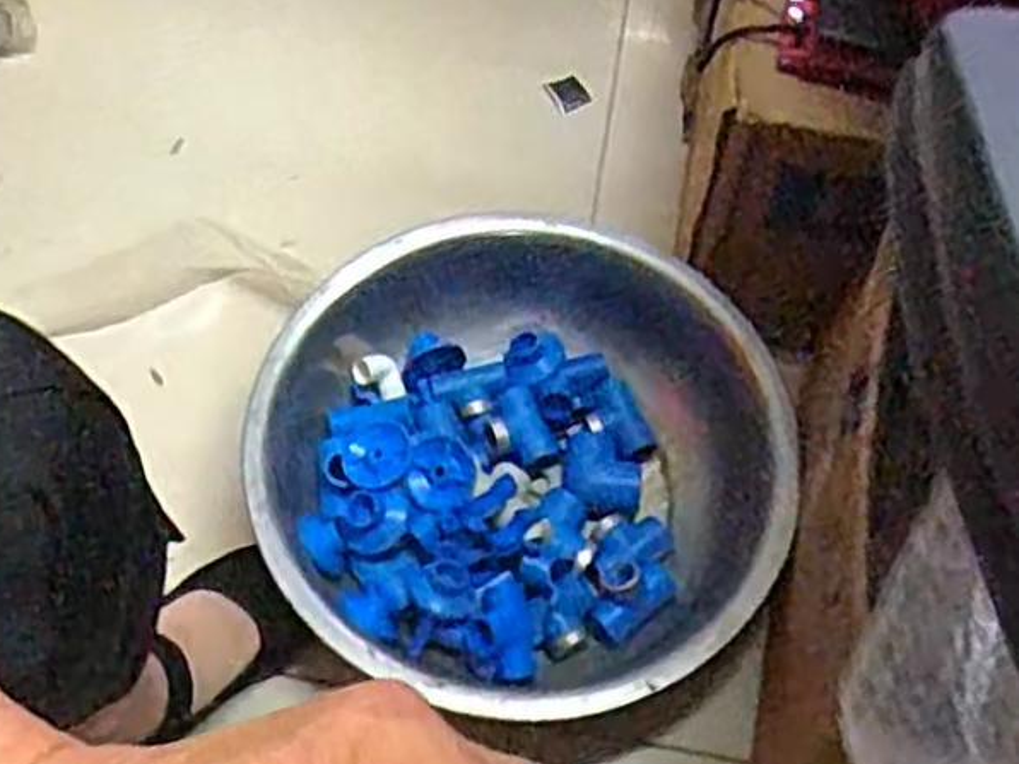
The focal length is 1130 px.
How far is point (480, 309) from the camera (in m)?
0.70
